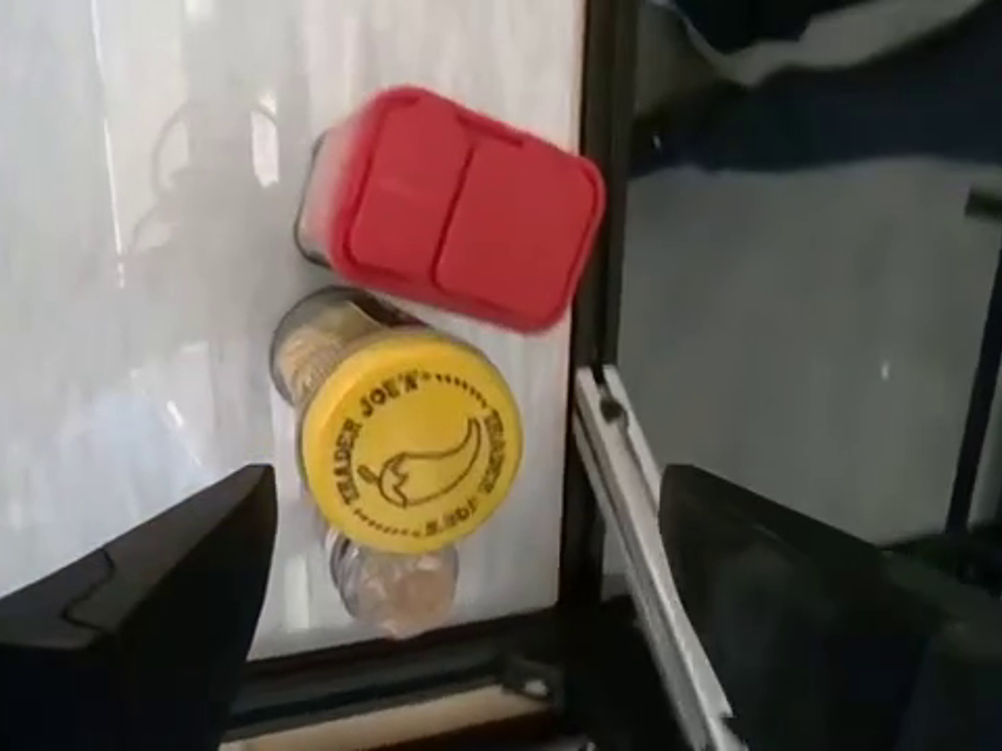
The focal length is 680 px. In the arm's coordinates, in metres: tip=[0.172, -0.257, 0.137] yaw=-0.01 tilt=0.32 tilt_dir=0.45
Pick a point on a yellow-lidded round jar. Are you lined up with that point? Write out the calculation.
Yellow-lidded round jar: at (410, 443)
Going straight down, the gripper lands at: (418, 442)
Error right in the picture ~ -0.002 m
Error up in the picture ~ 0.000 m
Picture right, in the arm's axes = (cos(yaw), sin(yaw)) = (cos(-0.01), sin(-0.01)) = (1.000, -0.010)
Picture up, in the arm's axes = (-sin(yaw), cos(yaw)) = (0.010, 1.000)
Move = error right * picture right + error up * picture up = -0.002 * (1.000, -0.010) + 0.000 * (0.010, 1.000) = (-0.002, 0.000) m
Target = tip + move = (0.172, -0.257) + (-0.002, 0.000) = (0.170, -0.257) m
Length of the move = sqrt((-0.002)**2 + 0.000**2) = 0.002 m
Lined up (within 0.02 m)? 0.002 < 0.02, so yes
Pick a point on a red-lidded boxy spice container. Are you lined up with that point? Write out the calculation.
Red-lidded boxy spice container: at (458, 203)
Going straight down, the gripper lands at: (418, 442)
Error right in the picture ~ 0.019 m
Error up in the picture ~ 0.049 m
Picture right, in the arm's axes = (cos(yaw), sin(yaw)) = (cos(-0.01), sin(-0.01)) = (1.000, -0.010)
Picture up, in the arm's axes = (-sin(yaw), cos(yaw)) = (0.010, 1.000)
Move = error right * picture right + error up * picture up = 0.019 * (1.000, -0.010) + 0.049 * (0.010, 1.000) = (0.019, 0.049) m
Target = tip + move = (0.172, -0.257) + (0.019, 0.049) = (0.191, -0.208) m
Length of the move = sqrt(0.019**2 + 0.049**2) = 0.053 m
Lined up (within 0.02 m)? 0.053 >= 0.02, so no
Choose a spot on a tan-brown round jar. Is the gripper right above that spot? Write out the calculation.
Tan-brown round jar: at (393, 585)
Going straight down, the gripper lands at: (418, 442)
Error right in the picture ~ 0.009 m, ignoring height (the point only appears left of the landing spot because of the viewpoint)
Error up in the picture ~ -0.064 m
Picture right, in the arm's axes = (cos(yaw), sin(yaw)) = (cos(-0.01), sin(-0.01)) = (1.000, -0.010)
Picture up, in the arm's axes = (-sin(yaw), cos(yaw)) = (0.010, 1.000)
Move = error right * picture right + error up * picture up = 0.009 * (1.000, -0.010) + (-0.064) * (0.010, 1.000) = (0.008, -0.064) m
Target = tip + move = (0.172, -0.257) + (0.008, -0.064) = (0.180, -0.321) m
Length of the move = sqrt(0.008**2 + (-0.064)**2) = 0.064 m
Lined up (within 0.02 m)? 0.064 >= 0.02, so no
